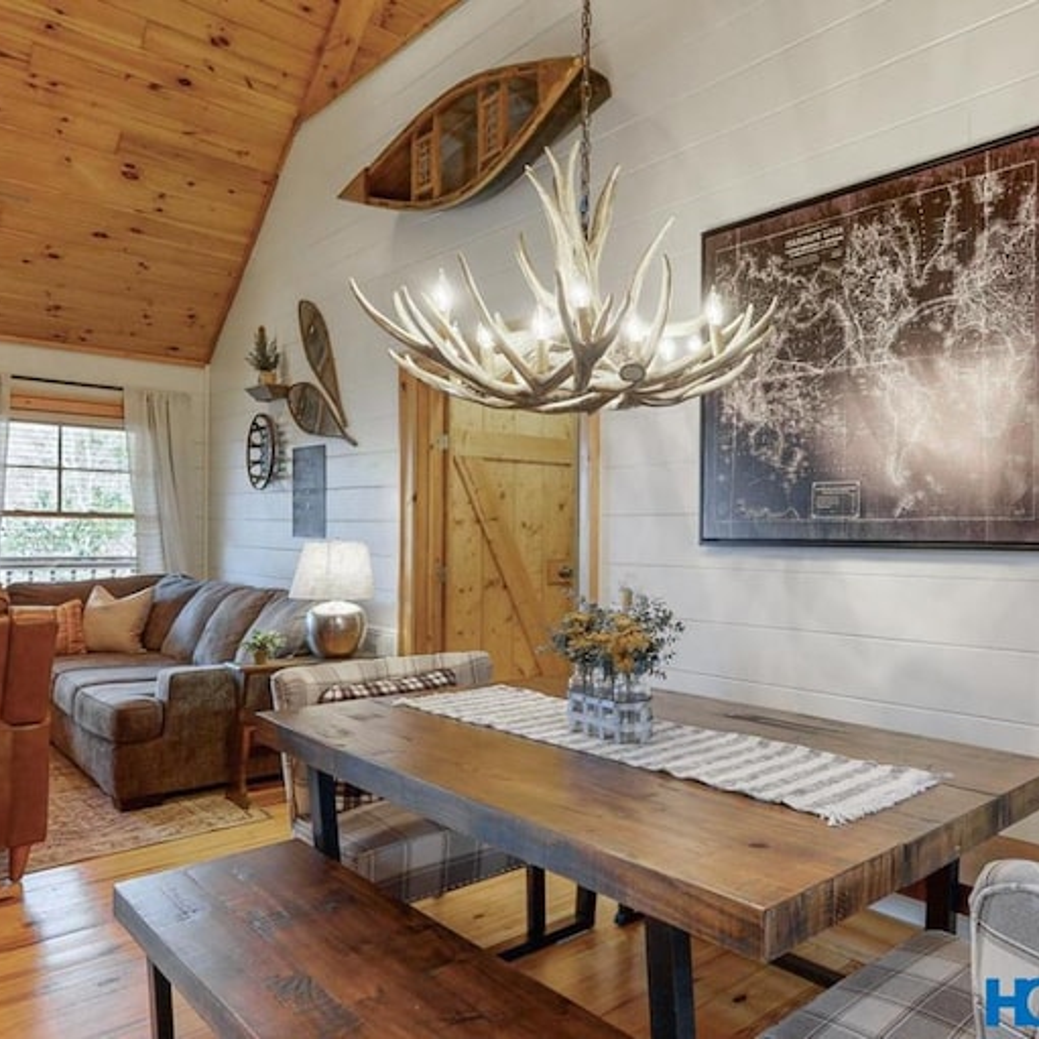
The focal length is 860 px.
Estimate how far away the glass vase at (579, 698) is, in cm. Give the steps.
Opposite edges: (581, 666), (575, 732)
True span ~ 15.9 cm
Span in the image = sqrt((581 - 575)**2 + (732 - 666)**2) = 66 px
Depth = focal length * true span / span in the image = 860 * 15.9 / 66 = 207.2 cm
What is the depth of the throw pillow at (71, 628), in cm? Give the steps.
Opposite edges: (69, 600), (71, 655)
True span ~ 33.8 cm
Span in the image = sqrt((71 - 69)**2 + (655 - 600)**2) = 55 px
Depth = focal length * true span / span in the image = 860 * 33.8 / 55 = 528.5 cm
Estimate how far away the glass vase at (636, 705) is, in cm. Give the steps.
Opposite edges: (633, 675), (636, 743)
True span ~ 15.7 cm
Span in the image = sqrt((636 - 633)**2 + (743 - 675)**2) = 68 px
Depth = focal length * true span / span in the image = 860 * 15.7 / 68 = 198.6 cm
